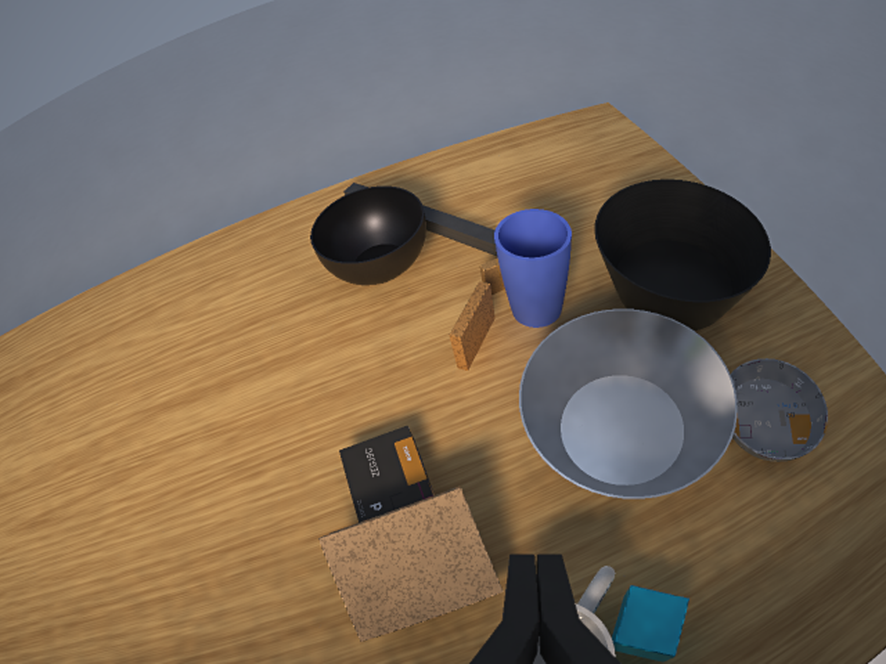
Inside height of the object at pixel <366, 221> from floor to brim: 5.6 cm
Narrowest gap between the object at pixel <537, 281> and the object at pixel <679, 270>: 2.5 cm
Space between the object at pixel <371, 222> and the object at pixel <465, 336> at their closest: 8.0 cm
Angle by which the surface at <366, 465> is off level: 0 degrees
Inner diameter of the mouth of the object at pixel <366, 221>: 11.2 cm
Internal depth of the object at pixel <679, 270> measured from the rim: 6.1 cm
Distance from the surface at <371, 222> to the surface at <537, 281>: 23.3 cm
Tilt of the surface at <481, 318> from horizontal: 90 degrees
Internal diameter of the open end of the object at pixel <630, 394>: 15.5 cm
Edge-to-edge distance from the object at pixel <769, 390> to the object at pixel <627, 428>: 1.8 cm
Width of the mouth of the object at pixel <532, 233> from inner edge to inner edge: 5.6 cm
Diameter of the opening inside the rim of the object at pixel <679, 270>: 15.6 cm
